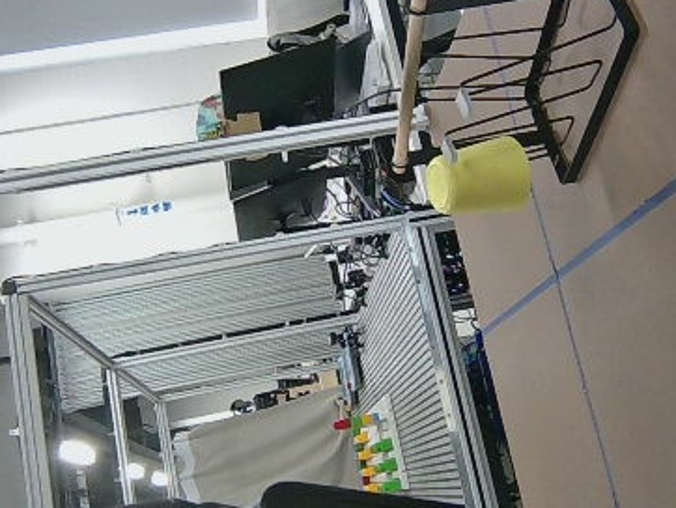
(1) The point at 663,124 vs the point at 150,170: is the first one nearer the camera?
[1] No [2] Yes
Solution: 2
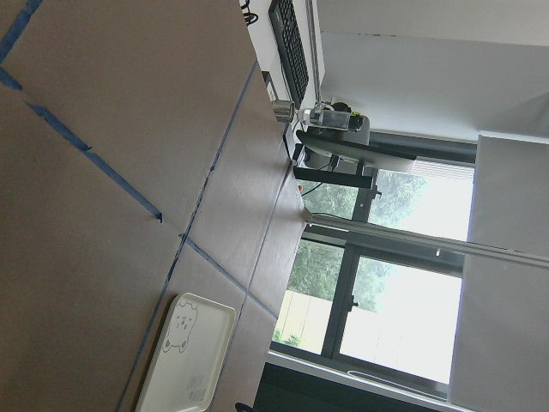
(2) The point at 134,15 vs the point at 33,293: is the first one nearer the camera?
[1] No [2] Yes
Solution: 1
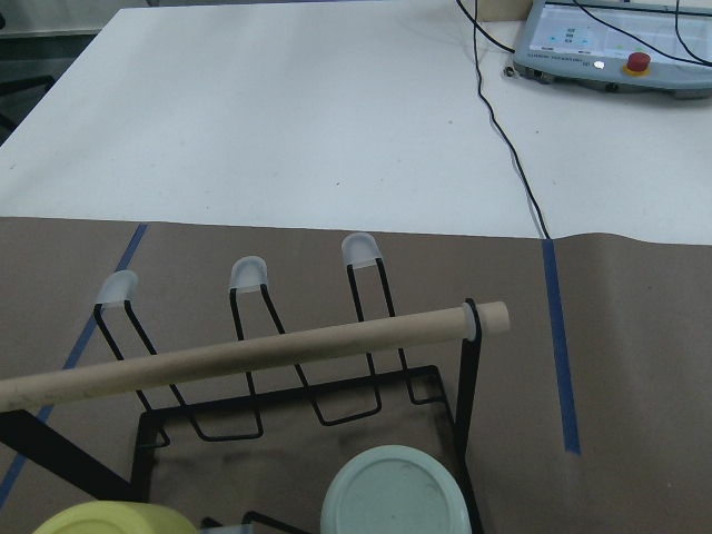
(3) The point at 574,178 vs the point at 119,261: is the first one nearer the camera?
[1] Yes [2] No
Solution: 2
